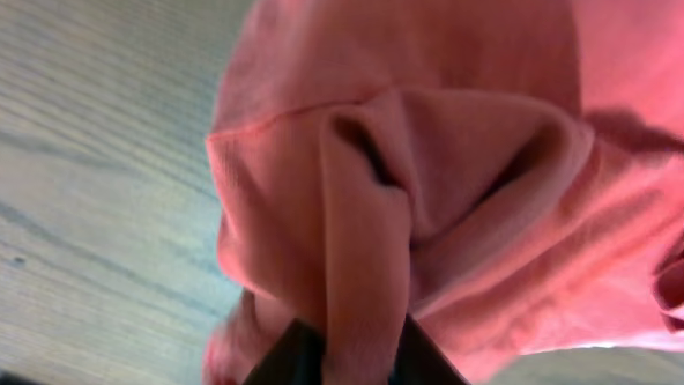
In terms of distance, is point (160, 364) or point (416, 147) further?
point (160, 364)

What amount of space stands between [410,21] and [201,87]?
98 mm

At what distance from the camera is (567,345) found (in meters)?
0.190

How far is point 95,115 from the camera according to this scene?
186 millimetres

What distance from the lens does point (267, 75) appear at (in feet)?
0.509

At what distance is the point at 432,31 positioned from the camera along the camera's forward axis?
0.475 feet

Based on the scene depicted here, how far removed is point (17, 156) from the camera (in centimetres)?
20.1

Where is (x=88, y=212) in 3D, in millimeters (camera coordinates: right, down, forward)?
(-140, 11, 210)

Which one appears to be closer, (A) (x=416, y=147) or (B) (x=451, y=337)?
(A) (x=416, y=147)

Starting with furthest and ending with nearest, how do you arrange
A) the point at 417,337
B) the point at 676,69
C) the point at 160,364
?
the point at 160,364, the point at 676,69, the point at 417,337

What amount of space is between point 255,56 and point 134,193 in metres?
0.103

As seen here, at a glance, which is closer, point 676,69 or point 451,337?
point 676,69

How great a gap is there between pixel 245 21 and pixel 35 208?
0.538 ft

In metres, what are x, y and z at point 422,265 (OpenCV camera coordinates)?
(0.032, 0.029, 0.150)

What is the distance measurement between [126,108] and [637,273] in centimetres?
25.4

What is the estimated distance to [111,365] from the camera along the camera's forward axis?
259 millimetres

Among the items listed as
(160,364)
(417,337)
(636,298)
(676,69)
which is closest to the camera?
(417,337)

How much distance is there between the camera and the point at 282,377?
0.065 m

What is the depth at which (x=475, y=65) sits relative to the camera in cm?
14.8

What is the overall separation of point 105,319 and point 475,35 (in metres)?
0.267

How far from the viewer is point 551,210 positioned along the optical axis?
0.152 meters

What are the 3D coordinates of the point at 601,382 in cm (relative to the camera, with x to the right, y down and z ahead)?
(14.9, 10.9, 20.9)
